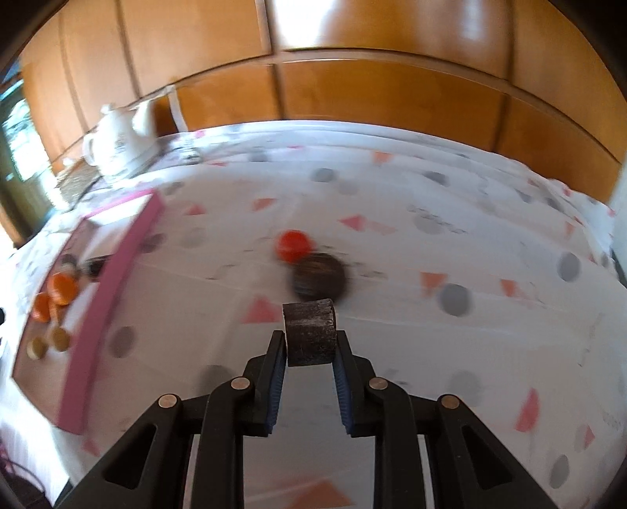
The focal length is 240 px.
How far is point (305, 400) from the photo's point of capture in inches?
5.19

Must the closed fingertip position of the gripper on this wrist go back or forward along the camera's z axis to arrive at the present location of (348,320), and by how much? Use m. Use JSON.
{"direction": "forward", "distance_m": 0.036}

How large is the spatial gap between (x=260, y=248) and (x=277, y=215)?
47 millimetres

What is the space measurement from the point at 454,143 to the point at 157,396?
48.9 cm

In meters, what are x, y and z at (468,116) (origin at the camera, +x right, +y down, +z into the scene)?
(0.259, -0.252, 0.261)

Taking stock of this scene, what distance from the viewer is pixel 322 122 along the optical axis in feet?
1.137

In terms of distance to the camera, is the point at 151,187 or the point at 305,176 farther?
the point at 151,187

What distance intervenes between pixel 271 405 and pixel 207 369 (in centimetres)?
10.0

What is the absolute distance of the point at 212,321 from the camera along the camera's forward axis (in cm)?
17.0

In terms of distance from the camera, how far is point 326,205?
0.806ft

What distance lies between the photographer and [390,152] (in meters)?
0.305

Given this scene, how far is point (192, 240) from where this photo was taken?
0.228m

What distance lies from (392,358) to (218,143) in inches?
18.22

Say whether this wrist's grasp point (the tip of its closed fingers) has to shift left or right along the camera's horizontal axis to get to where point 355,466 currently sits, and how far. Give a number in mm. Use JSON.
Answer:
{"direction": "right", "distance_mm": 26}

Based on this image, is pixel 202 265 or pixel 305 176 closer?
pixel 202 265

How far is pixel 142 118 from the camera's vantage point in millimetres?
324

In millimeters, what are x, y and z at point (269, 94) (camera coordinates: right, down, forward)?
(-69, -318, 338)

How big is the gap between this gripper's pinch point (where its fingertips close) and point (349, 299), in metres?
0.058

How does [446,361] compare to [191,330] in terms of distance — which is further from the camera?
[191,330]

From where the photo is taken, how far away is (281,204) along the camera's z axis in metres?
0.252

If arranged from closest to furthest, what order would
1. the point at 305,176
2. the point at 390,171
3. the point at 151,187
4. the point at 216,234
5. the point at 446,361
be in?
the point at 446,361 < the point at 216,234 < the point at 390,171 < the point at 305,176 < the point at 151,187

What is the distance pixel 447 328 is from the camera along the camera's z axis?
15.1cm

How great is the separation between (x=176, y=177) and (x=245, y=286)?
248mm

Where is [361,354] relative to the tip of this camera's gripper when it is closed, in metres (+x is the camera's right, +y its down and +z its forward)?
(0.034, 0.017, 0.019)

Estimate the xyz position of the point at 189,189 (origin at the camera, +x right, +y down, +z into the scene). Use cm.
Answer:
(-16.4, -11.5, 29.0)

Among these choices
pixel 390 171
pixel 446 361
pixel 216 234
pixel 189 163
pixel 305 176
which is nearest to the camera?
pixel 446 361

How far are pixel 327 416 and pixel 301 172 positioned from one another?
26.4cm
